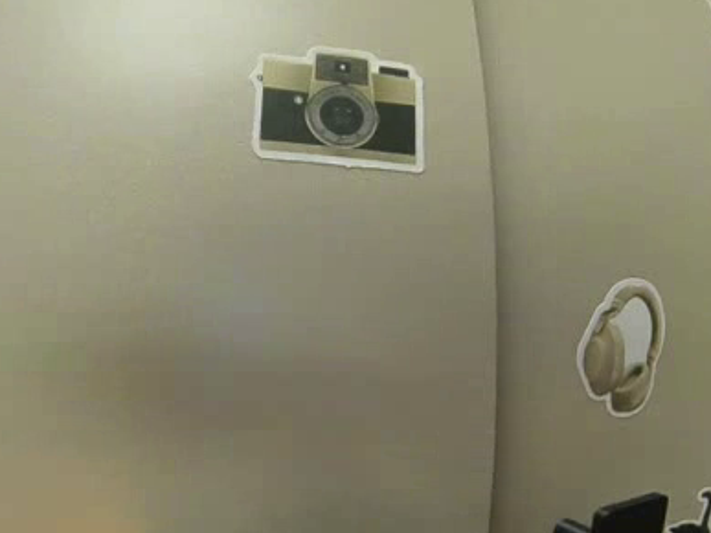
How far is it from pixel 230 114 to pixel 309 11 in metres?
0.049

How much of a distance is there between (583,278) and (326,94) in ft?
0.359

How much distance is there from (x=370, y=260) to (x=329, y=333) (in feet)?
0.085

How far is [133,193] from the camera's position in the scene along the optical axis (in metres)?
0.145

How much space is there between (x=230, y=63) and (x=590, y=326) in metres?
0.151

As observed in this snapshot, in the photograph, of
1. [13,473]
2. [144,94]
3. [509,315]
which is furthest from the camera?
[509,315]

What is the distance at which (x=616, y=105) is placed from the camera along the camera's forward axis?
20.9 centimetres

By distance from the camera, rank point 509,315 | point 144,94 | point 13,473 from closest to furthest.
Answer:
point 13,473 < point 144,94 < point 509,315

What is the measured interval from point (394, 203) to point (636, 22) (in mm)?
166

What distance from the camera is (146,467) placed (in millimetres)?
136

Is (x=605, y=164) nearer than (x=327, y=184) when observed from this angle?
No

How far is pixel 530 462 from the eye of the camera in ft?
0.585

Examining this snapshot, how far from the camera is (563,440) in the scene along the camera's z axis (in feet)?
0.601

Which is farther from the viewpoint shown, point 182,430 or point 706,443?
point 706,443

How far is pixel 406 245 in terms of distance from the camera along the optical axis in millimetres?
167

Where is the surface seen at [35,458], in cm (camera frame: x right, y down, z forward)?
(-8.2, 5.5, 12.8)

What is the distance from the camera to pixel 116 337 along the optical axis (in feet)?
0.456

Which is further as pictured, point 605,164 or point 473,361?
point 605,164

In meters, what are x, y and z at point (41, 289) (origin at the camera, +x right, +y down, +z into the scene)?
(-0.080, 0.006, 0.134)

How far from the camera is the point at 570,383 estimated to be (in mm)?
186

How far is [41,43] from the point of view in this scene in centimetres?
14.1

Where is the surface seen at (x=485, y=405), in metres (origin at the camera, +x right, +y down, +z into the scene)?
(0.040, 0.047, 0.169)

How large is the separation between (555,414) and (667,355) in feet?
0.197
